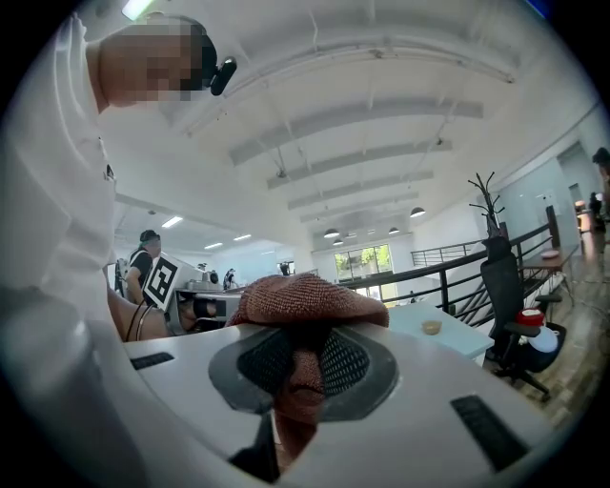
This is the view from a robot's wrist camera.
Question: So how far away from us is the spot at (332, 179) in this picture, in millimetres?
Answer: Approximately 4303 millimetres

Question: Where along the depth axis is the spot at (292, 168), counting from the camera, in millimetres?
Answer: Approximately 3611 millimetres

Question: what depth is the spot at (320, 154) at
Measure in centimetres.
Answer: Approximately 326.0 centimetres

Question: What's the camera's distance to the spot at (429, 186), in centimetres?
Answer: Approximately 448.7 centimetres

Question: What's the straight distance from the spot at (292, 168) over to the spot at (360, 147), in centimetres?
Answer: Approximately 186.1 centimetres

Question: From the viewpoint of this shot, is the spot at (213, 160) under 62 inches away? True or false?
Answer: False

